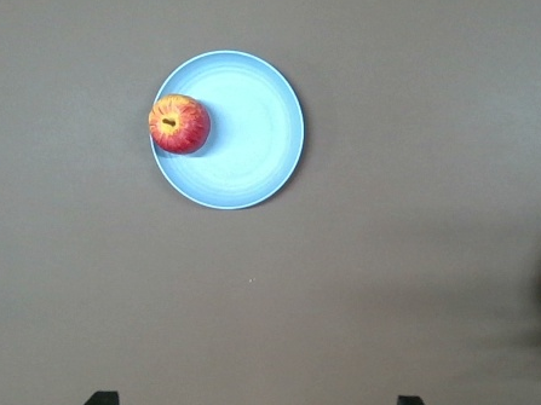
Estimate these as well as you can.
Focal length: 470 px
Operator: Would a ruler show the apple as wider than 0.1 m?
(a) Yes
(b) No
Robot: b
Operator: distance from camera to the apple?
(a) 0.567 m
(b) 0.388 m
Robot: a
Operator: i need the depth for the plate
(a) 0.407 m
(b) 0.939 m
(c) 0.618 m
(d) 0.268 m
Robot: c
